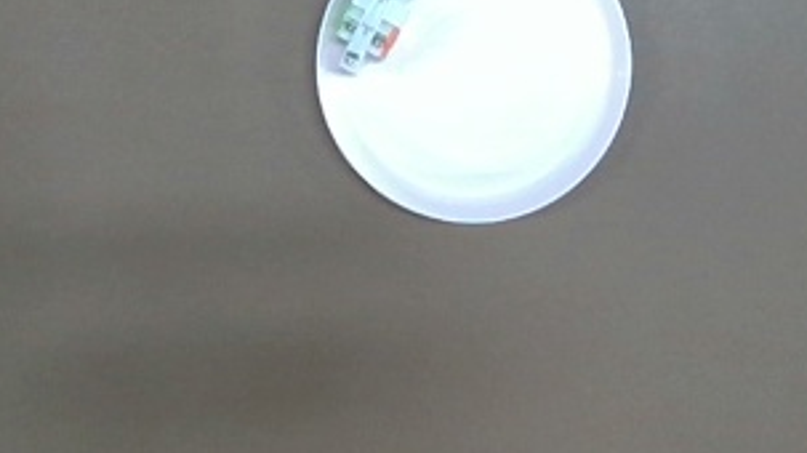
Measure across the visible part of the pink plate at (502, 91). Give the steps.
Physical size ≈ 18.4 cm
Edges: (318, 66), (629, 66)
Size in pixels = 629 - 318 = 311 px
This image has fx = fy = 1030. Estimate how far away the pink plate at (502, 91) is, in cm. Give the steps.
Distance from the camera = focal length × physical size / size in pixels = 1030 × 18.4 / 311 = 60.9 cm
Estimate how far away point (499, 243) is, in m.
0.63
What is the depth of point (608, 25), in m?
0.61
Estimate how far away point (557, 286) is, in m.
0.63
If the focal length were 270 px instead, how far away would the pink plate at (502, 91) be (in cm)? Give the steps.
Distance from the camera = focal length × physical size / size in pixels = 270 × 18.4 / 311 = 16.0 cm
